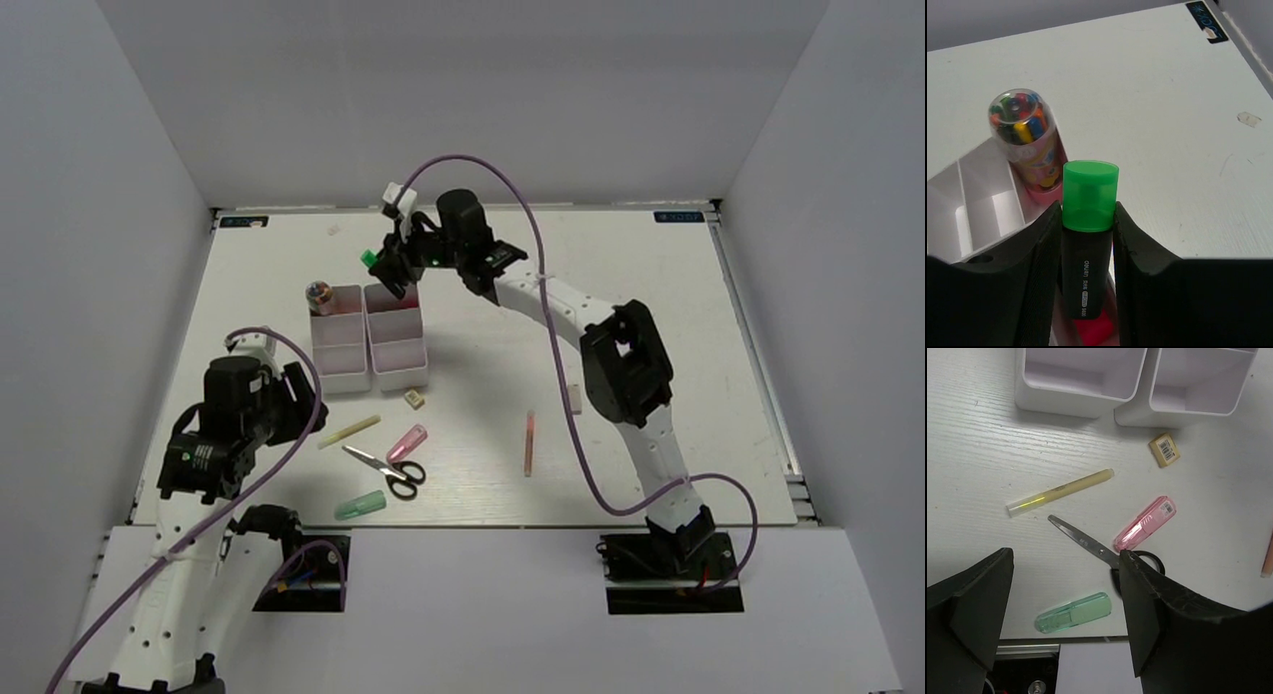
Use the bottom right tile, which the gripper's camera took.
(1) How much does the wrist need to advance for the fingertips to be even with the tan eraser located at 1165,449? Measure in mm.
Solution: Roughly 186 mm.
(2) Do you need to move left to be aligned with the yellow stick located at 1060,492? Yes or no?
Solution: Yes
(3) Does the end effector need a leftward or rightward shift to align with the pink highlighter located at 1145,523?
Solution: Right, that's it.
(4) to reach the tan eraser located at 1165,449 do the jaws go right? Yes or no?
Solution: Yes
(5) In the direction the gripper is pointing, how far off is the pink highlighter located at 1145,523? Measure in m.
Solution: 0.125 m in the pointing direction.
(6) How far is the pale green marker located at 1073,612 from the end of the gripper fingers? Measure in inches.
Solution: 7.2 in away.
